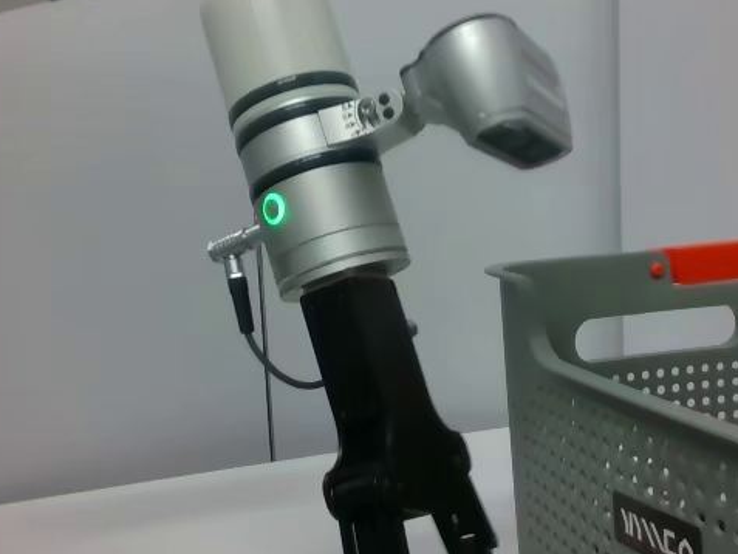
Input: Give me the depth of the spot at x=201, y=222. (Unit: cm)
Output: 83.8 cm from the camera.
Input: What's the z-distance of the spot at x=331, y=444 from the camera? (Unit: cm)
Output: The spot at x=331, y=444 sits about 89.8 cm away.
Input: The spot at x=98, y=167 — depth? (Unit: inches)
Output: Estimated at 31.8 in.
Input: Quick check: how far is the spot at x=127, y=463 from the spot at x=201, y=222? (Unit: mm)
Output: I'd say 227 mm.
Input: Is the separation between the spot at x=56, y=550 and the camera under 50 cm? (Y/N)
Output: N
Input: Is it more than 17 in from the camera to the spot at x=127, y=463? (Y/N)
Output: Y
